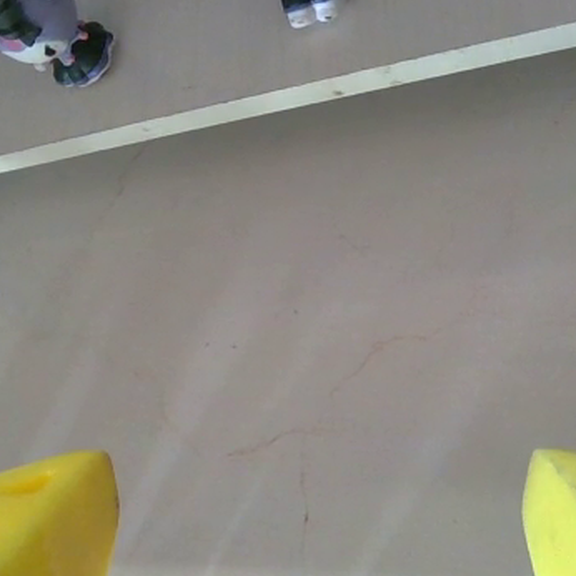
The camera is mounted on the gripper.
Were the purple toy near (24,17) dragged directly away from the gripper, would it drift right or left in this view? Left
If I add a logo on one half, which half makes it overlap the purple toy, right or left? Left
